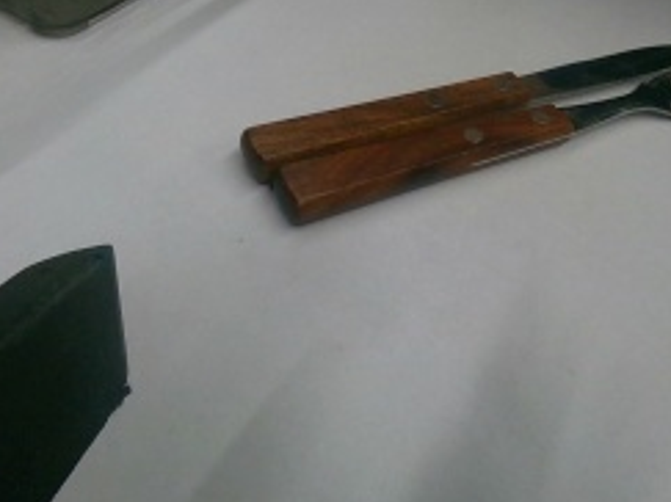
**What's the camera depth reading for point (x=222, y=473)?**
0.124 metres

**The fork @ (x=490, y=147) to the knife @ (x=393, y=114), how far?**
0.031 metres

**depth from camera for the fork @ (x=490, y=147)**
0.178 metres

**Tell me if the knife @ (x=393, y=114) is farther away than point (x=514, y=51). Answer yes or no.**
no

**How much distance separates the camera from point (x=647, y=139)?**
0.203 metres

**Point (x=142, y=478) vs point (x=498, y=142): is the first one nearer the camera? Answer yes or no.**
yes

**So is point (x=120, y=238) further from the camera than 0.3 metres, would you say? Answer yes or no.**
no

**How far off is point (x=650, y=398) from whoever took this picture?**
0.144 metres

